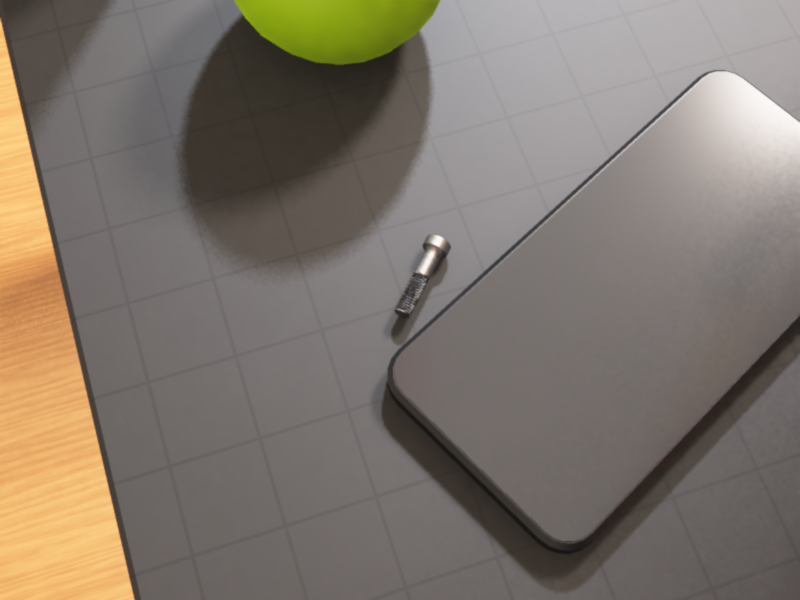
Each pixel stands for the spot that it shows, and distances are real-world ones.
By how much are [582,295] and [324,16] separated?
106 mm

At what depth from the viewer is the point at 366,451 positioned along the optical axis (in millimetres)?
295

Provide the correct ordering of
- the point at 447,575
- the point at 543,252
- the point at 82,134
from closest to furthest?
1. the point at 447,575
2. the point at 543,252
3. the point at 82,134

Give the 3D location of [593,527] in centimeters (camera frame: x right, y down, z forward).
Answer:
(5.0, 5.9, 27.9)

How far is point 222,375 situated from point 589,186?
119mm

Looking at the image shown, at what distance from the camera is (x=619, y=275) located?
1.009 ft

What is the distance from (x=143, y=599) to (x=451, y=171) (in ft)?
0.494

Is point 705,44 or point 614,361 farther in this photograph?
point 705,44

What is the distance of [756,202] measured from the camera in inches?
12.50

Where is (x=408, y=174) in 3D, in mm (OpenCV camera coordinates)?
(3, -38, 329)

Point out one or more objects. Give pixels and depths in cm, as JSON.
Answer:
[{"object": "phone", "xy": [619, 316], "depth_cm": 30.2}]

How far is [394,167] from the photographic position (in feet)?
1.082

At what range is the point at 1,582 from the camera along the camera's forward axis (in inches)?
46.60

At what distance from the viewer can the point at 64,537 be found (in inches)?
47.39

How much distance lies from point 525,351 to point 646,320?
0.116ft

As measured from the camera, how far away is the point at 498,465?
28.5 cm

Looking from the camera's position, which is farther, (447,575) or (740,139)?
(740,139)

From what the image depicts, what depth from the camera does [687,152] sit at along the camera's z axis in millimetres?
324
